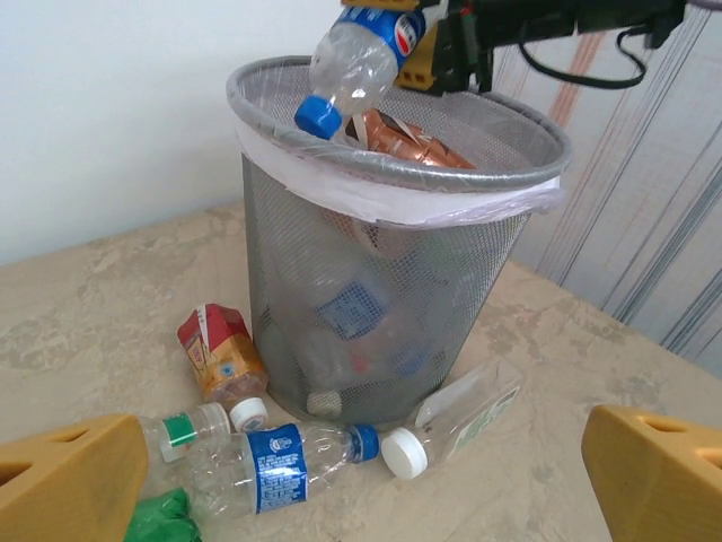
<question>Does point [408, 110] sit beyond the 1000 mm mark from the camera?</question>
<answer>nope</answer>
<question>In three-dimensional space, how far apart are the red-and-orange labelled bottle seen at [220, 352] and the green-labelled bottle seen at [186, 429]? Measure in millimetres.</question>
<answer>73</answer>
<question>Looking at this photo, what's the depth of the red-and-orange labelled bottle seen at [220, 352]? Measure in millimetres.</question>
<answer>401</answer>
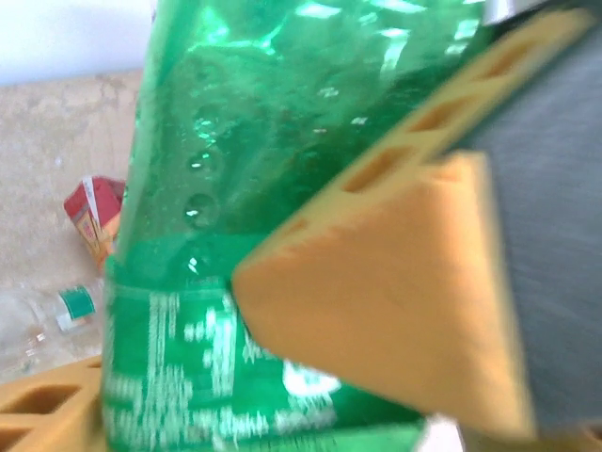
<question>Does the green label seen at [77, 302] sit beyond the 130 mm mark from the camera?</question>
<answer>yep</answer>
<question>In three-dimensional space, how far apart are the green bottle seen at [255, 141] and the green label seen at [77, 302]? Measure in millimetres.</question>
<answer>292</answer>
<question>Looking at this photo, what's the depth of point [62, 229]? Measure in millimetres.</question>
<answer>378</answer>
